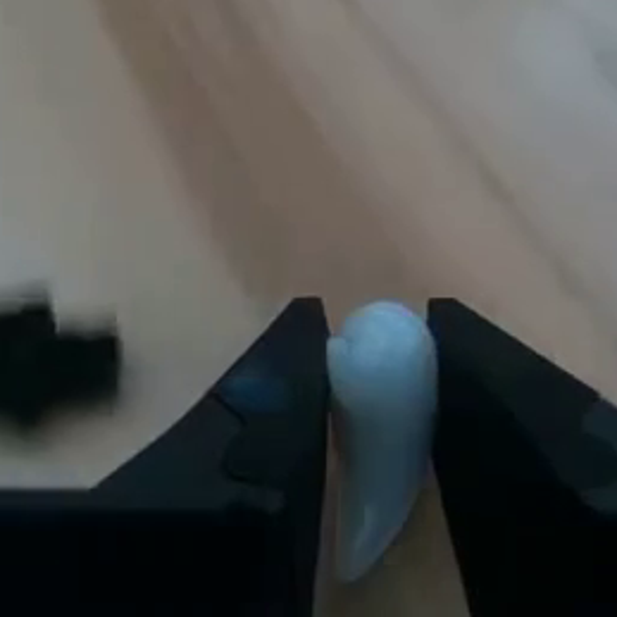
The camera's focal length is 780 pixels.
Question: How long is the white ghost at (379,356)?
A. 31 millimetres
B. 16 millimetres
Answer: A

